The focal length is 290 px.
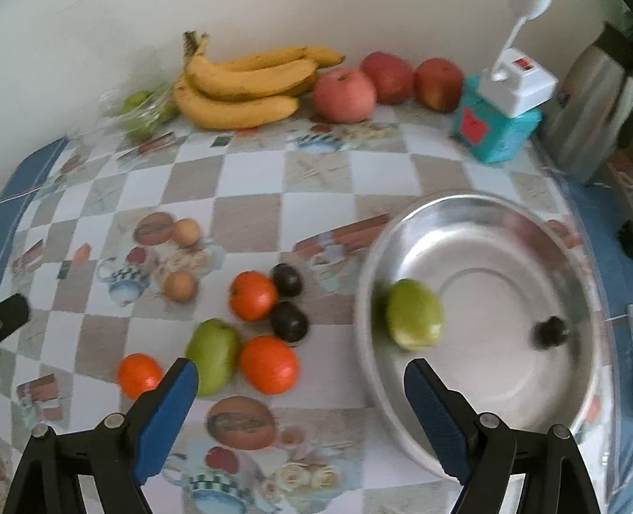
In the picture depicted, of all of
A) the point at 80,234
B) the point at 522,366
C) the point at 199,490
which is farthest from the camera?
the point at 80,234

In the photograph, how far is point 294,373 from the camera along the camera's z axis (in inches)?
6.53

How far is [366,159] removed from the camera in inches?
11.08

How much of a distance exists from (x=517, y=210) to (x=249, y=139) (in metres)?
0.29

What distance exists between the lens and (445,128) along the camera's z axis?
1.038 ft

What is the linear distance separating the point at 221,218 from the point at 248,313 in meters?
0.11

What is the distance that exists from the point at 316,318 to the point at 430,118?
0.30 meters

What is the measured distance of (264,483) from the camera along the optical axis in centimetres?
14.9

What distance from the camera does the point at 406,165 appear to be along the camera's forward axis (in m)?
0.28

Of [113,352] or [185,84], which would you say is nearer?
[113,352]

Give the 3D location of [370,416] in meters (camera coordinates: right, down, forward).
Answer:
(0.039, 0.108, 0.172)

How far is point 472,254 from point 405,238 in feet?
0.23

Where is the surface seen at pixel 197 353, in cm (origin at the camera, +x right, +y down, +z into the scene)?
(-7.6, 6.1, 16.5)

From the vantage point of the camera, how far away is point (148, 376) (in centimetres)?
16.3

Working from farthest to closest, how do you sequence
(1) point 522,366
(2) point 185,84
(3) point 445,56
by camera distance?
(3) point 445,56 > (2) point 185,84 > (1) point 522,366

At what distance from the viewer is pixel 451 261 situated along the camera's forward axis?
0.741 feet

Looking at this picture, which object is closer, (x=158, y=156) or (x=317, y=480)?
(x=317, y=480)

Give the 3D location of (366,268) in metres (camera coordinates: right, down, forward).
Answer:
(0.033, 0.007, 0.191)

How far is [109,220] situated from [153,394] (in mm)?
275

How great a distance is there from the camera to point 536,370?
0.581ft

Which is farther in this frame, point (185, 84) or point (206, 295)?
point (185, 84)

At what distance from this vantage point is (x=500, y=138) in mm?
247

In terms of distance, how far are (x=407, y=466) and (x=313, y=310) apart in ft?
0.45
